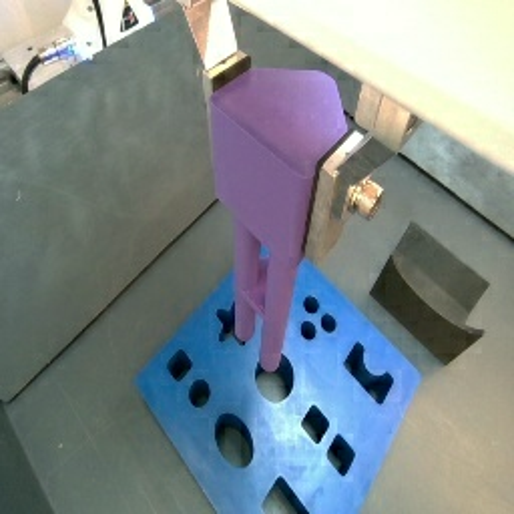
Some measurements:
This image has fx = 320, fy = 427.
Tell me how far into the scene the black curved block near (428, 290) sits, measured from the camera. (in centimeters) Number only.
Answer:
45.1
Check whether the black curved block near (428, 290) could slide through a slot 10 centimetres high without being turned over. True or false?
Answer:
true
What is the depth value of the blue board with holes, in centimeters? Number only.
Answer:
35.5
